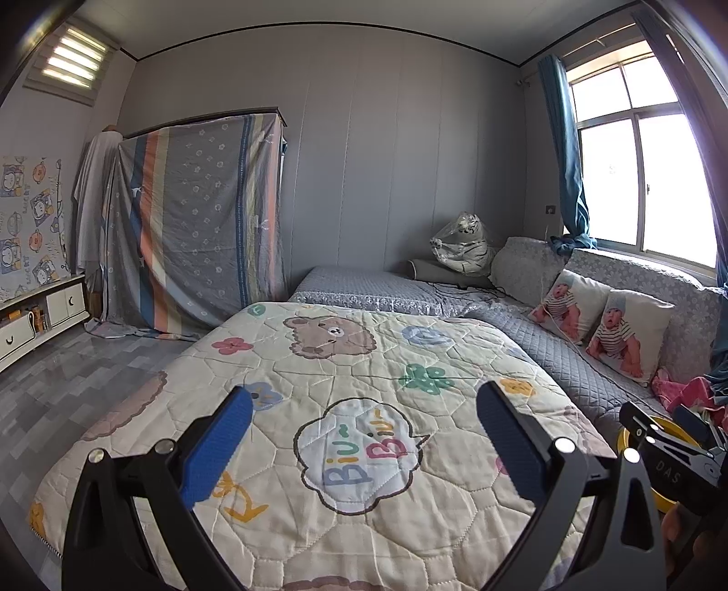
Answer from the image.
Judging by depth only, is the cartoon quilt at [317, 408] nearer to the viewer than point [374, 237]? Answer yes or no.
yes
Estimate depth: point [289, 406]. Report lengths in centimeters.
35.9 cm
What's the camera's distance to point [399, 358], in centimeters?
52.9 cm
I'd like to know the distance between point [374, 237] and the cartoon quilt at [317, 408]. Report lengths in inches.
82.7 in
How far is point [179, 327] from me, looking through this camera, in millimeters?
1802 mm
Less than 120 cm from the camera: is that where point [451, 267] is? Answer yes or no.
no
